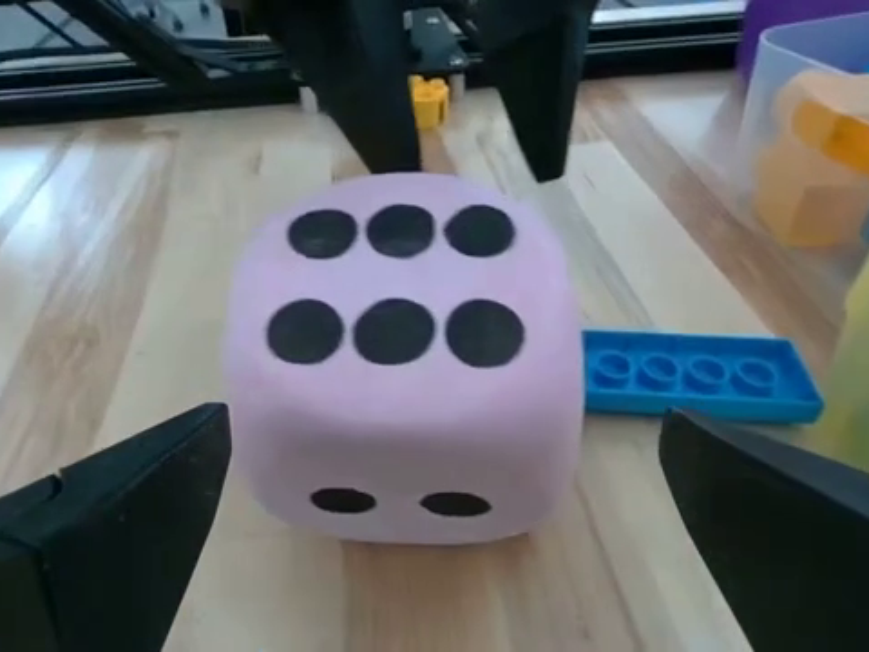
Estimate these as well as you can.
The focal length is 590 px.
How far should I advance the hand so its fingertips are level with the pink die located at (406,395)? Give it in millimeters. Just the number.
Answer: 9
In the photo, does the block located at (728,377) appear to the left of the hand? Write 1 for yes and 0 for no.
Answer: 0
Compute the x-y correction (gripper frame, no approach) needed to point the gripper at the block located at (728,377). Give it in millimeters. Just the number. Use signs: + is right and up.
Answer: (107, -33)
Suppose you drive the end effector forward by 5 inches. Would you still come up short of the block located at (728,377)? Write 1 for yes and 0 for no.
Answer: 0
